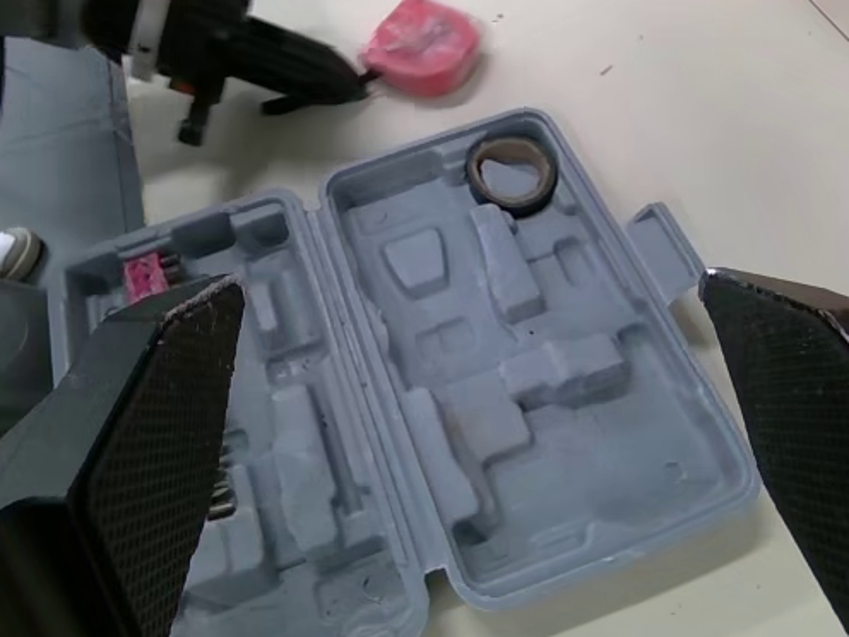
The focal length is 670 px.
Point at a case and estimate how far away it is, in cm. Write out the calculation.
Pixel: (473, 394)
Edges: (333, 176), (469, 603)
Size in the image = √((469 - 333)² + (603 - 176)²) = 448 px
Physical size ≈ 19.1 cm
Distance from the camera = focal length × physical size / size in the image = 670 × 19.1 / 448 = 28.6 cm
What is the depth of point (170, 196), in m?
0.352
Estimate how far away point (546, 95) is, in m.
0.372
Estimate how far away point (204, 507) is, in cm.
8.4
